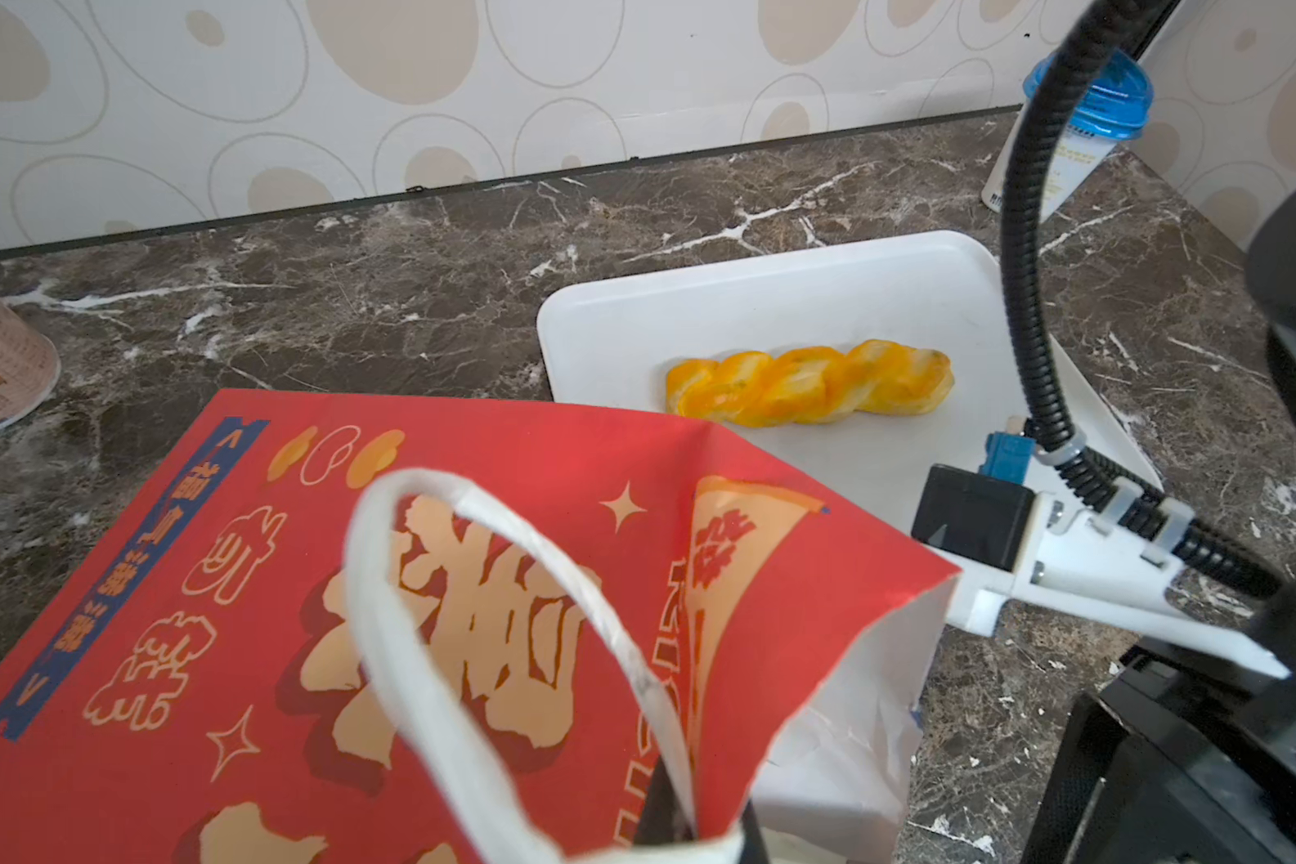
For the blue-lidded cup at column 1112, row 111 to get to the white tray at column 910, row 288, it must be dragged across the image to the left.
The blue-lidded cup, compared to the twisted braid bread, appears on the right side in the image.
In image terms, the vertical direction the blue-lidded cup must move to reach the twisted braid bread is down.
The answer for where the white tray at column 910, row 288 is vertically in the image relative to the blue-lidded cup is down.
